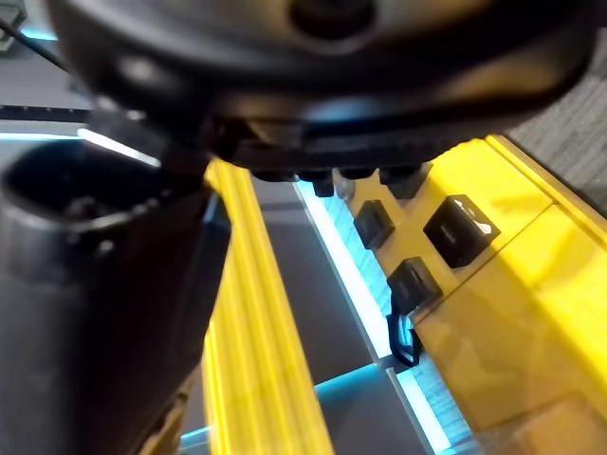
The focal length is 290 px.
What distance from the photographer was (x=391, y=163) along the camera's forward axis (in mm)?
68

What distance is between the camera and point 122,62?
4.1 cm

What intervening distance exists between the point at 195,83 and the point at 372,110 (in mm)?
28

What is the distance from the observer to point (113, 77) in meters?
0.043

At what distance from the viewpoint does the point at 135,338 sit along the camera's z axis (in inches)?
1.91

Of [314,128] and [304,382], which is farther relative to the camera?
[304,382]

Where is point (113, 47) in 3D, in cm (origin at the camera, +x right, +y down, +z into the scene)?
(-2.7, -2.5, 3.9)

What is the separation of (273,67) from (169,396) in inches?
2.60

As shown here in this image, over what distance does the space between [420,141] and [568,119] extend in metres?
0.851

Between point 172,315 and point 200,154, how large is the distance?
3.0cm

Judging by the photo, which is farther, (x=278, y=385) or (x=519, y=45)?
(x=278, y=385)

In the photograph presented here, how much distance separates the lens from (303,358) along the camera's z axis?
0.146 metres

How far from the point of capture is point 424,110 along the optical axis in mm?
49

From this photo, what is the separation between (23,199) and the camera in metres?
0.042

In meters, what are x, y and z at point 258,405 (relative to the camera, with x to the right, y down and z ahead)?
(-0.023, 0.079, 0.133)

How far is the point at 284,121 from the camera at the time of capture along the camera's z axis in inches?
1.99

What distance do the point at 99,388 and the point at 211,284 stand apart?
25 mm

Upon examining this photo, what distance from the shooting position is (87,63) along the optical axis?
4.2 centimetres

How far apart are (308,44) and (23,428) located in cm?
7.2

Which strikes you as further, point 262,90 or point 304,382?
point 304,382

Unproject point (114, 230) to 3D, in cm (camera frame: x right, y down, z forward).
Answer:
(-2.8, 0.0, 4.2)
